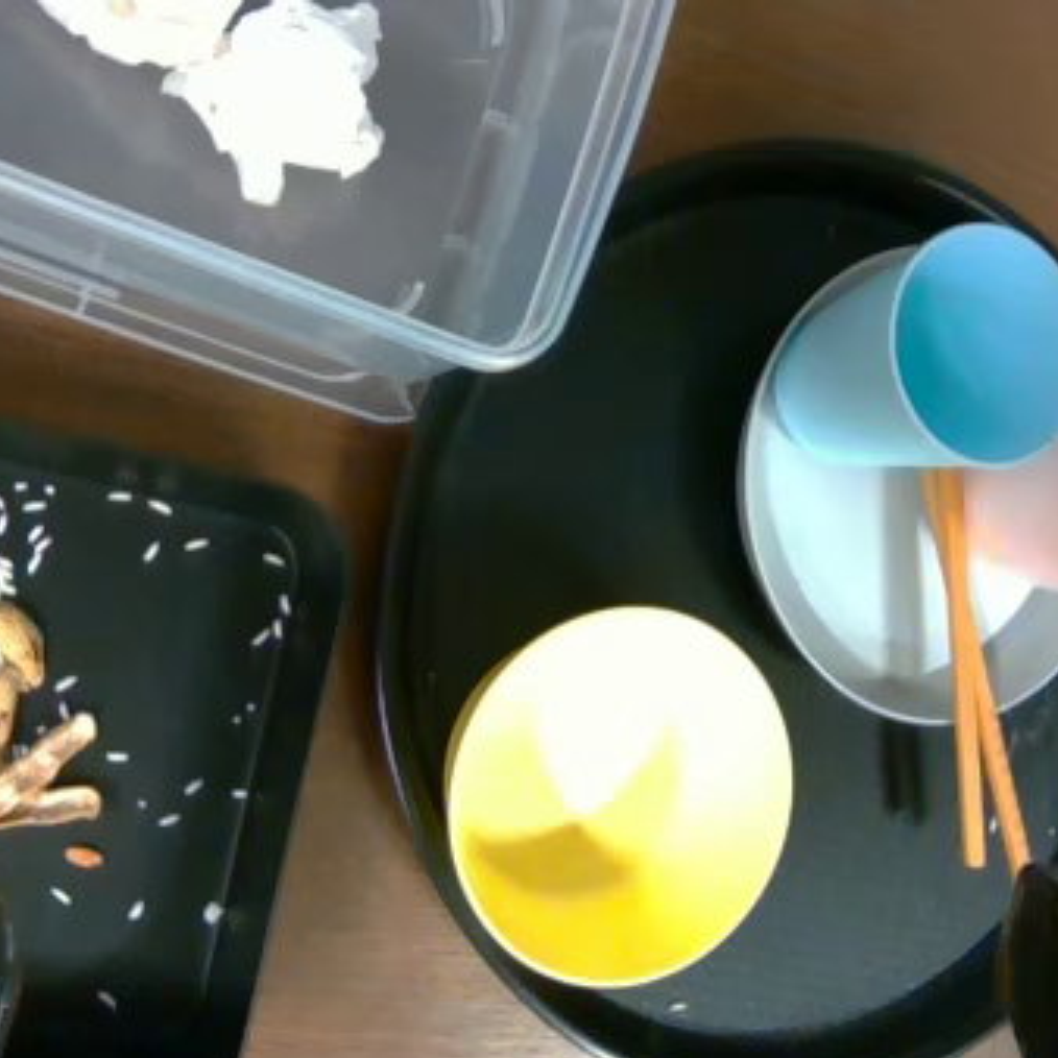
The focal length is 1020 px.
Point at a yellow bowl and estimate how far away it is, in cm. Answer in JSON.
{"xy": [621, 746], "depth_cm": 36.8}
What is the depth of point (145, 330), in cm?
31.9
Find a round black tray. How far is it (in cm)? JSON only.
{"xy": [564, 514], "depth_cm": 36.5}
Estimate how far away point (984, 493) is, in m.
0.372
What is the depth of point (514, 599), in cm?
35.9
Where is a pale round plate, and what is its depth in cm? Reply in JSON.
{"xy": [837, 533], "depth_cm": 39.9}
